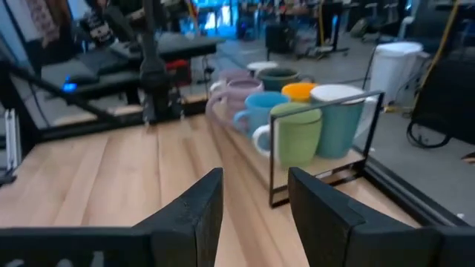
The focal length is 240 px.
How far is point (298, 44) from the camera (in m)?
4.278
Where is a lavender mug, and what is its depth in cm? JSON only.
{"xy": [241, 87], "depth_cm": 56.3}
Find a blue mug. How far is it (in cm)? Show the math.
Pixel: (261, 101)
Edges: (238, 129), (275, 92)
Size in pixels = √((275 - 238)² + (129 - 92)²) = 52 px
Physical size ≈ 11.1 cm
Distance = focal length · physical size / size in pixels = 240 · 11.1 / 52 = 51.2 cm
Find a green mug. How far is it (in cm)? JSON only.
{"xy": [297, 128], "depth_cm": 37.3}
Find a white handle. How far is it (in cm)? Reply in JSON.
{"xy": [263, 130], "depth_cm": 40.3}
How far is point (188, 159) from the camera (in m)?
0.570
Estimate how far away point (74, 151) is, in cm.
62.6
